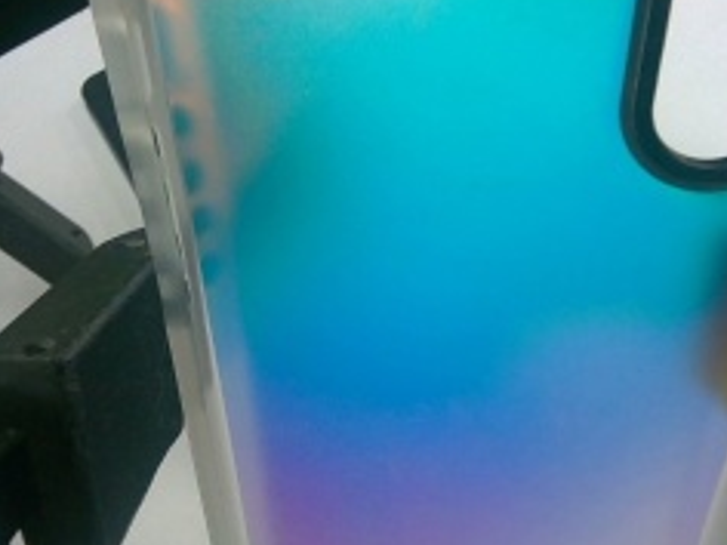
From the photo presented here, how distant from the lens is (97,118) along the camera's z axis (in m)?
0.367

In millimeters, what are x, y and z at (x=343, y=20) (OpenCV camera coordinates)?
(-2, -24, 63)

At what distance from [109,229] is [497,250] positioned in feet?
0.937

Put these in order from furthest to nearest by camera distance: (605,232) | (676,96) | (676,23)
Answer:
(676,23)
(676,96)
(605,232)

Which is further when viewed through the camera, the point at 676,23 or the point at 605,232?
the point at 676,23

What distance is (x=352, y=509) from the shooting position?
94mm

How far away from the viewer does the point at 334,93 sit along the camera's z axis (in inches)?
2.60

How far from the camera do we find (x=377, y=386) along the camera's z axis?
83 mm

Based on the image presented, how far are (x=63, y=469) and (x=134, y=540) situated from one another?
0.585ft

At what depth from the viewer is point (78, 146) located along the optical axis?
14.48 inches

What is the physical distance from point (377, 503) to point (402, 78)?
0.190 ft

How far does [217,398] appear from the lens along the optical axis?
0.282ft

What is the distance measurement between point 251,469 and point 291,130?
4.8 centimetres

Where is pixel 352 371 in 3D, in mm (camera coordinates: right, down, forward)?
(-1, 12, 82)

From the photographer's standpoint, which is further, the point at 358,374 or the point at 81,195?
the point at 81,195

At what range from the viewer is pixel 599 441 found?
0.278 feet

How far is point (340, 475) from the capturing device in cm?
9.1

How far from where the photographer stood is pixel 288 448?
89 mm

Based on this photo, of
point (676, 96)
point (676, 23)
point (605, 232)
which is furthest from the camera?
point (676, 23)

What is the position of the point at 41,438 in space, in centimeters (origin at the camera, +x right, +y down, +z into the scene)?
(-3.3, 1.7, 7.2)

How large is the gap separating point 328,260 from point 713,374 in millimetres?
48
